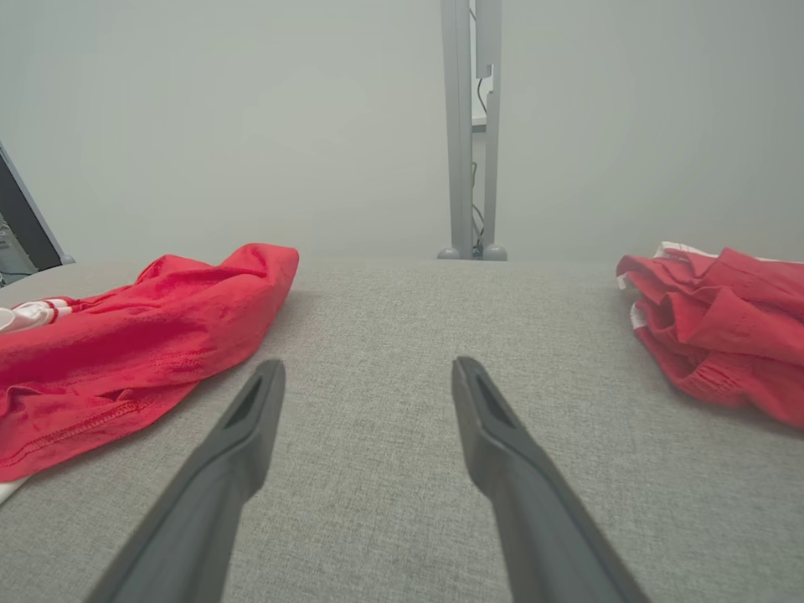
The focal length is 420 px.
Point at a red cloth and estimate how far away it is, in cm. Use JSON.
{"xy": [766, 333], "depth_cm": 16.7}
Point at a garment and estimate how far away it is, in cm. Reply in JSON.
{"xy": [63, 371], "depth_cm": 23.9}
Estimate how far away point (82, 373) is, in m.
0.242
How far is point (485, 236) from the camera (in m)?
0.692
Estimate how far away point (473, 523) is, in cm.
17.0
